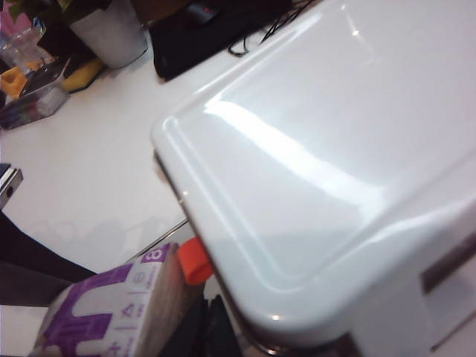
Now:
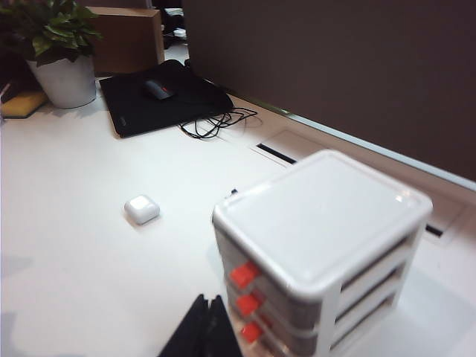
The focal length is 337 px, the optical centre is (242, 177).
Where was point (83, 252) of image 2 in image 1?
[113, 220]
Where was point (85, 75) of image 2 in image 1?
[126, 24]
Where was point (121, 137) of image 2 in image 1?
[166, 81]
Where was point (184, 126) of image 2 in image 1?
[232, 47]
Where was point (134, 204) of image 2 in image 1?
[164, 153]
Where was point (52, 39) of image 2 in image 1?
out of view
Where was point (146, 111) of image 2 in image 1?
[189, 43]
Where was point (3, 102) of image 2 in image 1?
[65, 77]
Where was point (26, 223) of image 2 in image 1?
[69, 195]
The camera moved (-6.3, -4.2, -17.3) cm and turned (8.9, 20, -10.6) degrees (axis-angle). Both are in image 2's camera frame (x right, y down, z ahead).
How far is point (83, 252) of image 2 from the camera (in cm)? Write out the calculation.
Same point in image 1: (113, 220)
Lens distortion: small
With the camera's turn undone = (113, 220) rotated by (-8.9, -20, 10.6) degrees = (-71, 248)
Disparity in x = -71 − 83 = -154 px
Pixels from centre = -71 − 242 = -313 px
Depth = (focal length × move right − pixels from centre × move ahead) / disparity = (337 × (-6.3) − (-313) × (-17.3)) / (-154) = (-2123.1 − 5414.9) / (-154) = -7538 / (-154) = 48.9 cm
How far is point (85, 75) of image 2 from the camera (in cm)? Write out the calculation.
Same point in image 1: (126, 24)
Lens distortion: small
With the camera's turn undone = (126, 24) rotated by (-8.9, -20, 10.6) degrees = (17, 30)
Disparity in x = 17 − 85 = -68 px
Pixels from centre = 17 − 242 = -225 px
Depth = (focal length × move right − pixels from centre × move ahead) / disparity = (337 × (-6.3) − (-225) × (-17.3)) / (-68) = (-2123.1 − 3892.5) / (-68) = -6015.6 / (-68) = 88.5 cm
